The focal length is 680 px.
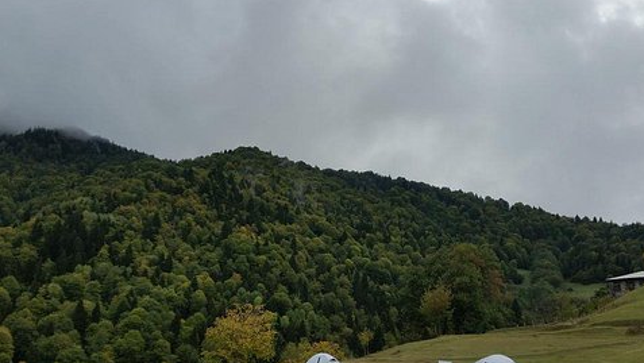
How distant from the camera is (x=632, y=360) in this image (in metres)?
54.6

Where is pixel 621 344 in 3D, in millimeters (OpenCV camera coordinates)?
(29368, 15965, 66490)

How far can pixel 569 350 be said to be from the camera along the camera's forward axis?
6658 cm

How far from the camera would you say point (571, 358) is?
61.1 m

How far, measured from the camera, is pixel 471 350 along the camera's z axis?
73.6 metres

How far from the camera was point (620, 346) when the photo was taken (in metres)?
65.6

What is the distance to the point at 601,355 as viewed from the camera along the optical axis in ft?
199

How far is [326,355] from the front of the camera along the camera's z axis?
48328 mm

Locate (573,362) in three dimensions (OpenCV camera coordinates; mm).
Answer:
(21532, 15472, 58280)

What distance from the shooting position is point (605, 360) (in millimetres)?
56233

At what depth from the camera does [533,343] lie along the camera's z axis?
74631 mm
